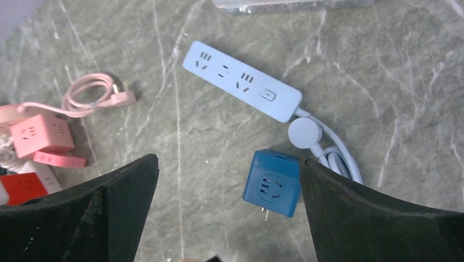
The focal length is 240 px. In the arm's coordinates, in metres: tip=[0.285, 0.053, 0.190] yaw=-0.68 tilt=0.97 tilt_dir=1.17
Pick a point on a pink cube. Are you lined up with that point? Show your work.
Pink cube: at (41, 134)
Spot straight below the gripper: (276, 151)
Error right in the image ~ -0.384 m
Error up in the image ~ 0.024 m
Image right, in the arm's axes = (cos(yaw), sin(yaw)) = (cos(-0.68), sin(-0.68)) = (0.778, -0.629)
Image up, in the arm's axes = (-sin(yaw), cos(yaw)) = (0.629, 0.778)
Move = error right * image right + error up * image up = -0.384 * (0.778, -0.629) + 0.024 * (0.629, 0.778) = (-0.284, 0.260) m
New position = tip + move = (0.285, 0.053) + (-0.284, 0.260) = (0.001, 0.313) m
Length of the move = sqrt((-0.284)**2 + 0.260**2) = 0.385 m
Lined up (within 0.02 m)? 0.385 >= 0.02, so no
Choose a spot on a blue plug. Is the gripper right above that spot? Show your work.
Blue plug: at (273, 188)
Spot straight below the gripper: (276, 151)
Error right in the image ~ 0.000 m
Error up in the image ~ -0.040 m
Image right, in the arm's axes = (cos(yaw), sin(yaw)) = (cos(-0.68), sin(-0.68)) = (0.778, -0.629)
Image up, in the arm's axes = (-sin(yaw), cos(yaw)) = (0.629, 0.778)
Move = error right * image right + error up * image up = 0.000 * (0.778, -0.629) + (-0.040) * (0.629, 0.778) = (-0.025, -0.031) m
New position = tip + move = (0.285, 0.053) + (-0.025, -0.031) = (0.260, 0.022) m
Length of the move = sqrt((-0.025)**2 + (-0.031)**2) = 0.040 m
Lined up (within 0.02 m)? 0.040 >= 0.02, so no
